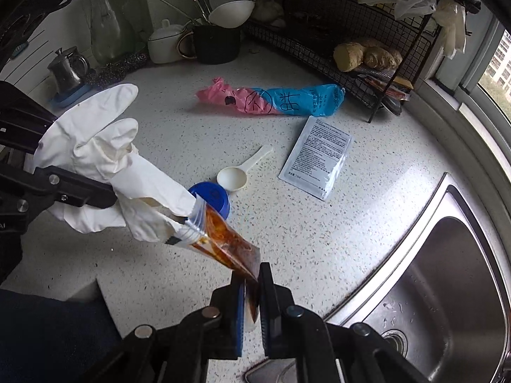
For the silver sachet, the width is 6.3 cm.
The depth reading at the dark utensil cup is 29.7 cm.
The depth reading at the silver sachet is 24.3 cm.
